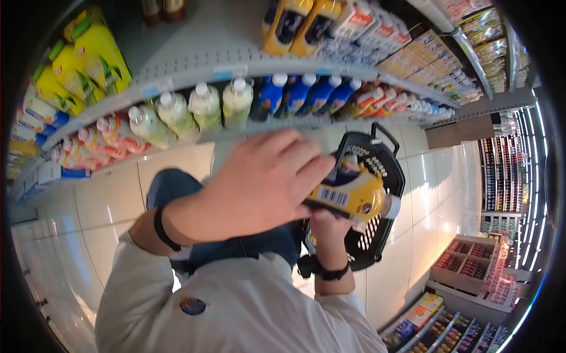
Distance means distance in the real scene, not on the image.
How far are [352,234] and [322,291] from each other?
17.91 inches

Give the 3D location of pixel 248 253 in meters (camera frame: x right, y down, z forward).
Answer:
(-0.098, 0.197, 0.475)

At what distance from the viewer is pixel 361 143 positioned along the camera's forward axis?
2.037 ft

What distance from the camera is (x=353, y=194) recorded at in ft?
0.606

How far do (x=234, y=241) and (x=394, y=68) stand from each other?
76.9 centimetres

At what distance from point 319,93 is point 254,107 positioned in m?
0.230

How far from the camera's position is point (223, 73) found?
1.125ft

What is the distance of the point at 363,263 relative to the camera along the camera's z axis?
2.044ft

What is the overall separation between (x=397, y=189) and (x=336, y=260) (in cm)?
54.7

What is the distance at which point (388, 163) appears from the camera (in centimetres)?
66.5

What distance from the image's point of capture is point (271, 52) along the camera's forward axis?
348 millimetres

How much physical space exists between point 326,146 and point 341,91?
0.482 m

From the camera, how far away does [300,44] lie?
341 millimetres

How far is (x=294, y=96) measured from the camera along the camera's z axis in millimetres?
538

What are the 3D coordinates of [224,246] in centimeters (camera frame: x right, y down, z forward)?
(-16.4, 17.8, 46.8)

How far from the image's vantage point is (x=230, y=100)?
43.0 centimetres

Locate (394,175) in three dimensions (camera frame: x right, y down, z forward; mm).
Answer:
(473, -31, 665)
